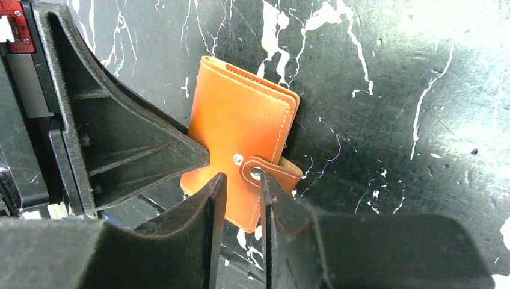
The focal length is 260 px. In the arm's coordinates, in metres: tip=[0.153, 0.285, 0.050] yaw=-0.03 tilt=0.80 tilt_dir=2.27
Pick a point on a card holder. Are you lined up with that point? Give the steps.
Card holder: at (245, 108)
Spot straight below the gripper: (257, 168)
Error right in the picture ~ -0.009 m
Error up in the picture ~ 0.037 m
Picture right, in the arm's axes = (cos(yaw), sin(yaw)) = (cos(-0.03), sin(-0.03)) = (1.000, -0.030)
Picture up, in the arm's axes = (-sin(yaw), cos(yaw)) = (0.030, 1.000)
Move = error right * picture right + error up * picture up = -0.009 * (1.000, -0.030) + 0.037 * (0.030, 1.000) = (-0.008, 0.037) m
Goal = tip + move = (0.153, 0.285) + (-0.008, 0.037) = (0.145, 0.322) m
Distance to move = sqrt((-0.008)**2 + 0.037**2) = 0.038 m
Lined up (within 0.02 m)? 0.038 >= 0.02, so no
